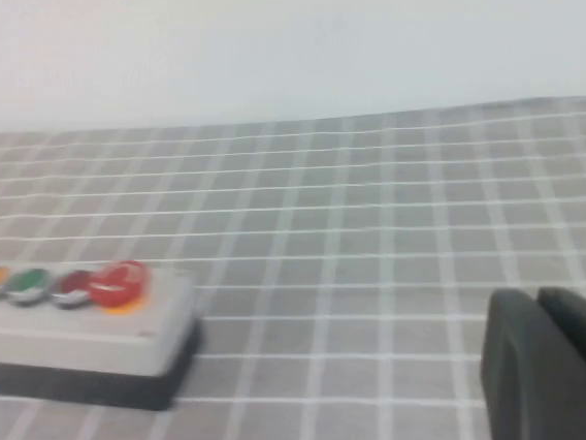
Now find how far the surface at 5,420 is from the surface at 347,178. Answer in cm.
33.9 centimetres.
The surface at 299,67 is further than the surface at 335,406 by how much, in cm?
27.4 centimetres.
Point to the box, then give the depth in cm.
83,340, 37.2 centimetres
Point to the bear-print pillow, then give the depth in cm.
Not visible.
